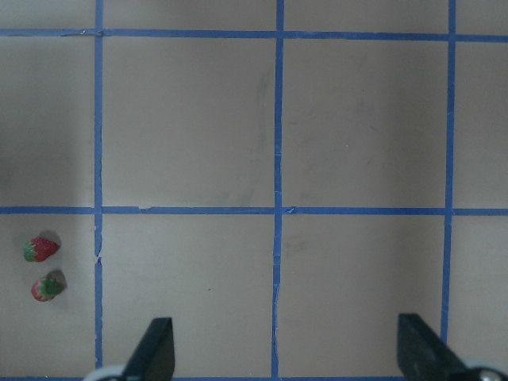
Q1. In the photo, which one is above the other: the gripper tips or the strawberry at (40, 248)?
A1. the strawberry at (40, 248)

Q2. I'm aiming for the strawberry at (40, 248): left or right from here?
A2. left

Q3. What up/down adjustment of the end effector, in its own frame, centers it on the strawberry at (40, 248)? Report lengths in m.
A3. 0.048 meters down

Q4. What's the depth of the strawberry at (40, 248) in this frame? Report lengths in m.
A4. 0.478 meters

